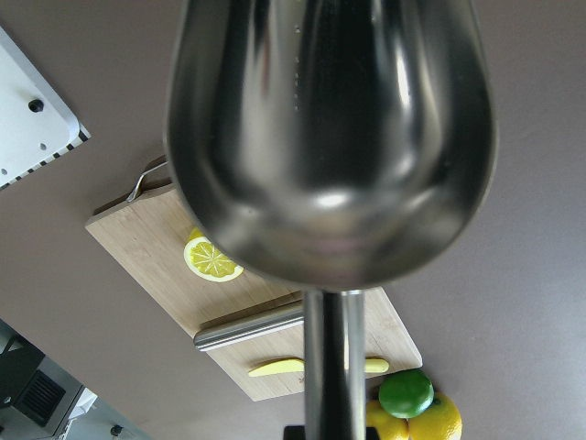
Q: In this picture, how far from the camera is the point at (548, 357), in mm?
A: 480 millimeters
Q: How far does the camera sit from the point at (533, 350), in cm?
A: 47.6 centimeters
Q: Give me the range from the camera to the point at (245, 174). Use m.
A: 0.115 meters
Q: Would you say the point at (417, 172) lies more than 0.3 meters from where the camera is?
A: No
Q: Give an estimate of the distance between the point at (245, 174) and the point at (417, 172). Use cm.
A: 4.8 centimeters
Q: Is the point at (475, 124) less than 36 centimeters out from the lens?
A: Yes
